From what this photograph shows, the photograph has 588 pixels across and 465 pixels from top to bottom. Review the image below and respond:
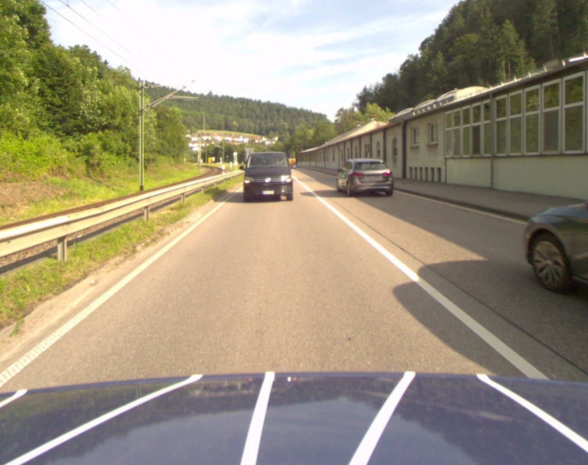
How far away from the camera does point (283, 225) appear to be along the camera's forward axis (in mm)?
10742

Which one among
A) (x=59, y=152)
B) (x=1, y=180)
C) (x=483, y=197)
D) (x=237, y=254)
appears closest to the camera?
(x=237, y=254)

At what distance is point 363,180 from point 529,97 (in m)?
7.49

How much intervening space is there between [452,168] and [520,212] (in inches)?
440

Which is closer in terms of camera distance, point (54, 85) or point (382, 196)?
point (382, 196)

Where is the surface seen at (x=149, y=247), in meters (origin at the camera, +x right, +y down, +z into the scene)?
(-2.85, 0.28, 8.11)

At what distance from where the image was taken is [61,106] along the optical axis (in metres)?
40.3

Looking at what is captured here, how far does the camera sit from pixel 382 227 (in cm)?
982

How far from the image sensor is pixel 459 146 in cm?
2027

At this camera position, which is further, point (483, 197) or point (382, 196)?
point (382, 196)

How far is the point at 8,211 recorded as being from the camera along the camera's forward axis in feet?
54.6

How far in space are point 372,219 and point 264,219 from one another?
3085 millimetres

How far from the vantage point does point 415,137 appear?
2765 cm

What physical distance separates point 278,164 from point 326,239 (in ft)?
28.7

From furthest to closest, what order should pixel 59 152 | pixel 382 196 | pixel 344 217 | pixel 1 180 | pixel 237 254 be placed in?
pixel 59 152
pixel 1 180
pixel 382 196
pixel 344 217
pixel 237 254

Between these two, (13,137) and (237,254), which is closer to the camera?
(237,254)

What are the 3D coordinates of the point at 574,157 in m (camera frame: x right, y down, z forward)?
(8.42, -2.30, 12.77)

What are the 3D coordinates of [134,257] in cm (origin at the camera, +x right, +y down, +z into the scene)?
(-281, 43, 727)

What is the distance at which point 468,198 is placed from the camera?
14.1 metres

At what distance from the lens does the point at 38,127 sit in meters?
36.3

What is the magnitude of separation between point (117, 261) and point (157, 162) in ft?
167

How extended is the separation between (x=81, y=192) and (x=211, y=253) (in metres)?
21.2

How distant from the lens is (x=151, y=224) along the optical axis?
10061mm
